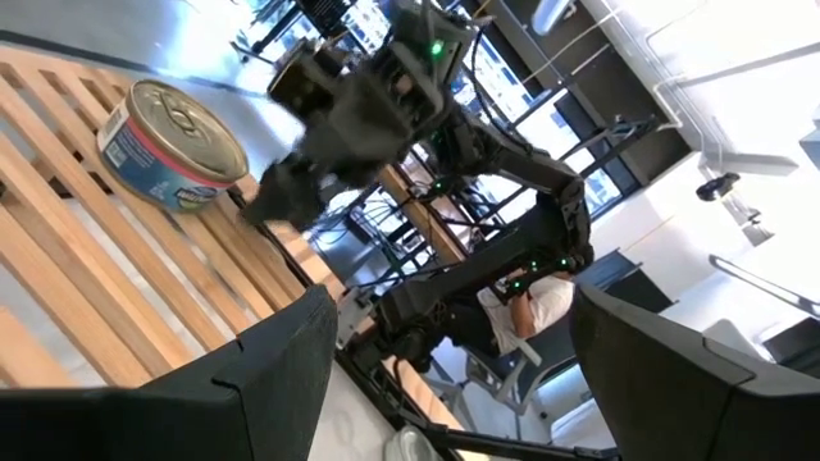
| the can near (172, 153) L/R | left |
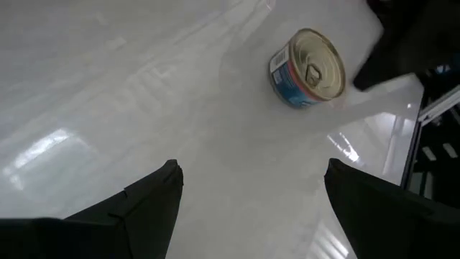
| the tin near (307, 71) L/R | right |
